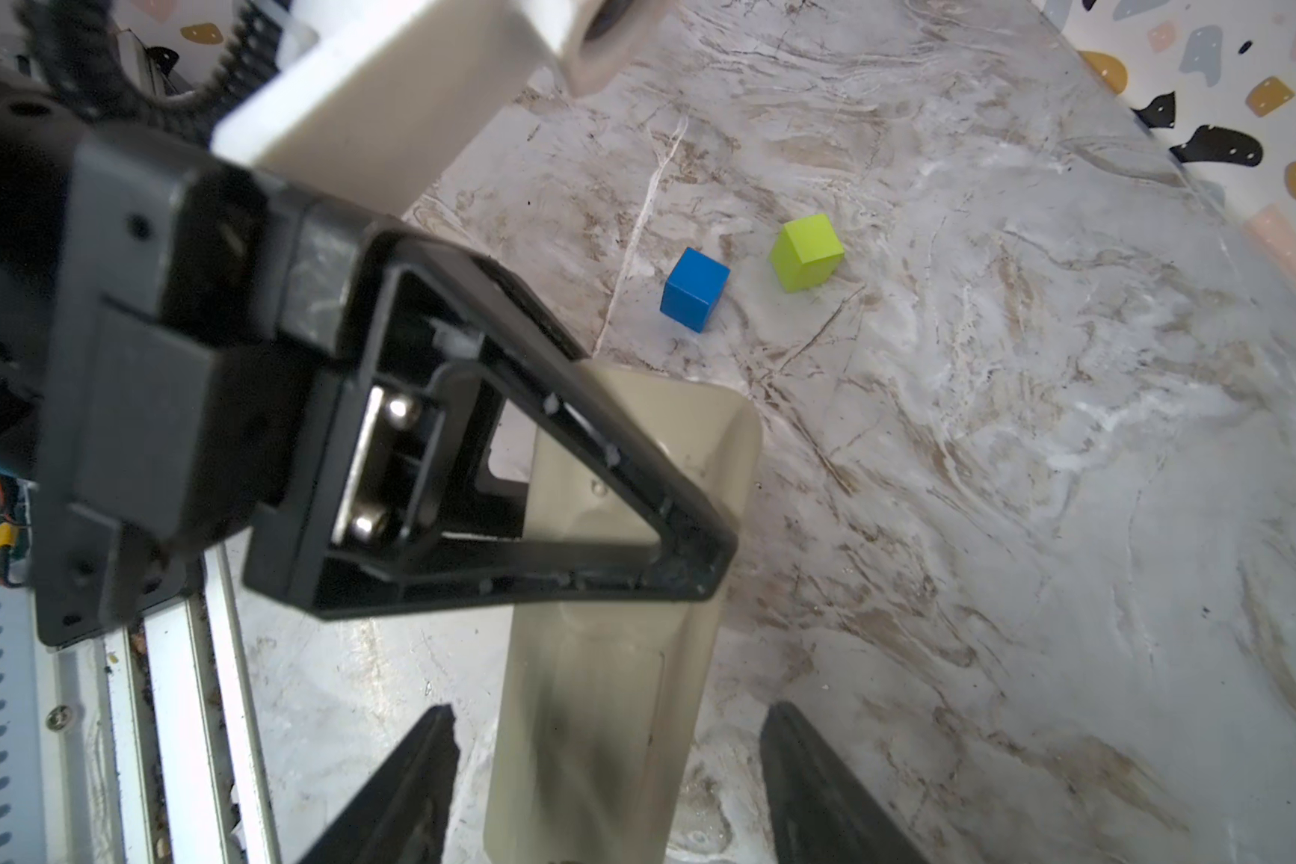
Prompt: Please tell me the depth of the blue cube located at column 699, row 275 as seen from the camera.
Response: Approximately 301mm.

Prompt: how wide the blue cube located at column 699, row 275 is?
Response: Approximately 32mm.

Prompt: Estimate the distance from the camera to the green cube located at column 804, row 256.
Response: Approximately 310mm.

Prompt: The blue cube located at column 699, row 275 from the green cube located at column 804, row 256, distance?
Response: Approximately 68mm.

